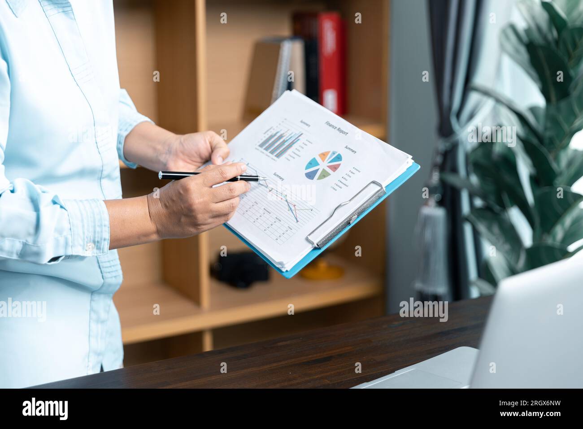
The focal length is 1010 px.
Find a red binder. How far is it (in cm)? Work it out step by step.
Pixel: (332, 62)
Opposite edges: (329, 11), (335, 113)
Span in the image = sqrt((335 - 329)^2 + (113 - 11)^2) = 102 px
Physical span ≈ 25.3 cm
Depth = focal length * physical span / span in the image = 1010 * 25.3 / 102 = 250.5 cm
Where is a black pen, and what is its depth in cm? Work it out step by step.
Pixel: (194, 174)
Opposite edges: (158, 174), (266, 178)
Span in the image = sqrt((266 - 158)^2 + (178 - 174)^2) = 108 px
Physical span ≈ 15.8 cm
Depth = focal length * physical span / span in the image = 1010 * 15.8 / 108 = 147.8 cm
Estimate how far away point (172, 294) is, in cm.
245.1
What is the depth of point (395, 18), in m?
2.474
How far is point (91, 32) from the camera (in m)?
1.496
